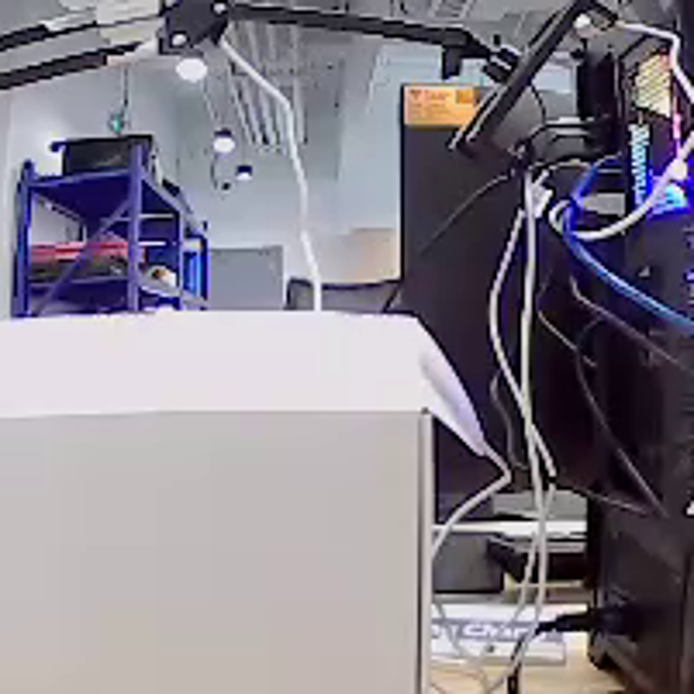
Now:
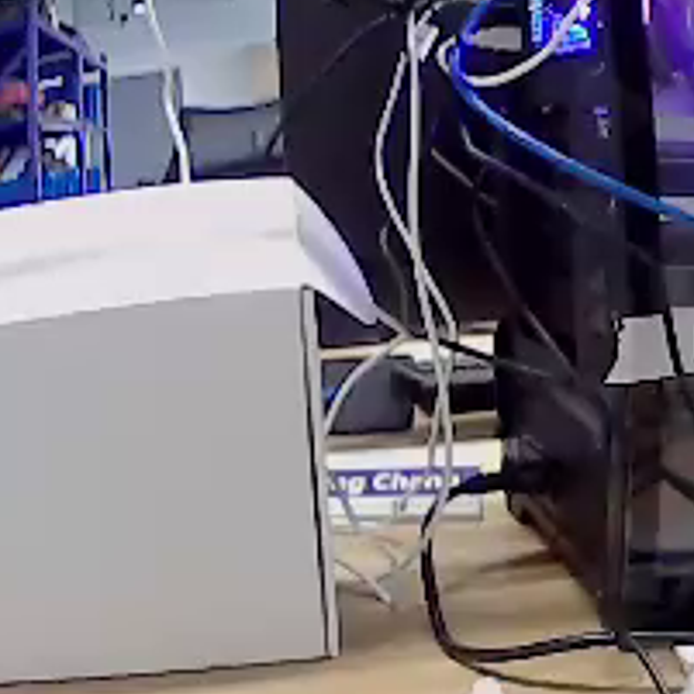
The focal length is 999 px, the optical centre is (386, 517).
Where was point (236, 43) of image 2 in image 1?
[339, 226]
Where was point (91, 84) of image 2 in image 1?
[191, 252]
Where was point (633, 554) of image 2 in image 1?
out of view
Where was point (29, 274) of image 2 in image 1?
[168, 372]
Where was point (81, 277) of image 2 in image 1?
[218, 381]
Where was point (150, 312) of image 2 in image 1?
[282, 418]
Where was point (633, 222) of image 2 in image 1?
out of view
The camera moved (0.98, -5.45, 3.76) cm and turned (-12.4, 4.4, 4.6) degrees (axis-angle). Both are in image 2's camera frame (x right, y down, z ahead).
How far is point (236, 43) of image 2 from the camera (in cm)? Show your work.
Same point in image 1: (339, 226)
Lens distortion: too large to triangulate
Depth ≈ 471.9 cm
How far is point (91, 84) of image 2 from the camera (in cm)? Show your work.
Same point in image 1: (191, 252)
Lens distortion: too large to triangulate
Depth ≈ 436.5 cm
